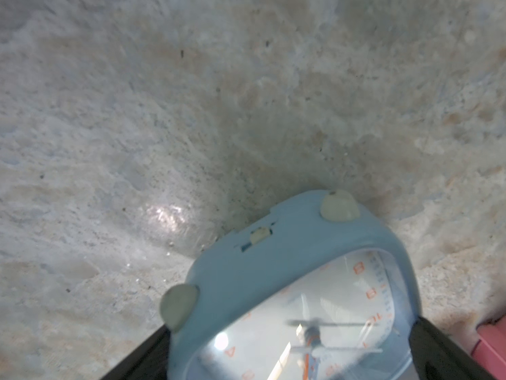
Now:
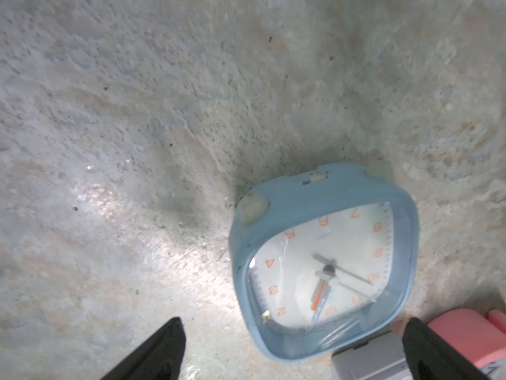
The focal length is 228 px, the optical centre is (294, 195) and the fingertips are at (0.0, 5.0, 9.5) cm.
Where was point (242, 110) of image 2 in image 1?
[182, 148]
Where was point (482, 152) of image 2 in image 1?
out of view
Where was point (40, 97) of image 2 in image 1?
out of view
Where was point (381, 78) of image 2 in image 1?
[347, 39]
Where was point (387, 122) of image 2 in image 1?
[373, 95]
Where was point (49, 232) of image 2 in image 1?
[56, 314]
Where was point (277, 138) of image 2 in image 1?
[233, 165]
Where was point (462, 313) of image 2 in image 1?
out of view
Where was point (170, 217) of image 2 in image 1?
[152, 276]
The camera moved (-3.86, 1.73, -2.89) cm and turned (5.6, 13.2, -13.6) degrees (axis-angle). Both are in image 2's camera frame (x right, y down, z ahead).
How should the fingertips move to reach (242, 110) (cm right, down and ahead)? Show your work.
Same point in image 1: (182, 148)
Lens distortion: small
Without the rotation = (182, 148) rotated by (-5.6, -13.2, 13.6) degrees = (126, 131)
Disparity in x = 126 − 242 = -116 px
Pixels from centre = 126 − 294 = -168 px
Depth = (focal length × move right − pixels from centre × move ahead) / disparity = (228 × (-3.86) − (-168) × (-2.89)) / (-116) = (-880.08 − 485.52) / (-116) = -1365.6 / (-116) = 11.8 cm
Right of the camera ≈ -2.7 cm
Down from the camera ≈ -4.1 cm
Offset = (right, down, depth) − fingertips = (-2.7, -4.1, 11.8) − (0.0, 5.0, 9.5) = (-2.7, -9.1, 2.3) cm
Between the fingers? no
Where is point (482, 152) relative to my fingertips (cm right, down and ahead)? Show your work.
Same point in image 1: out of view, so can't triangulate
Depth ≈ 16.7 cm
Right of the camera ≈ 13.8 cm
Down from the camera ≈ -3.0 cm
Offset = (right, down, depth) − fingertips = (13.8, -3.0, 16.7) − (0.0, 5.0, 9.5) = (13.8, -8.0, 7.2) cm
Between the fingers? no
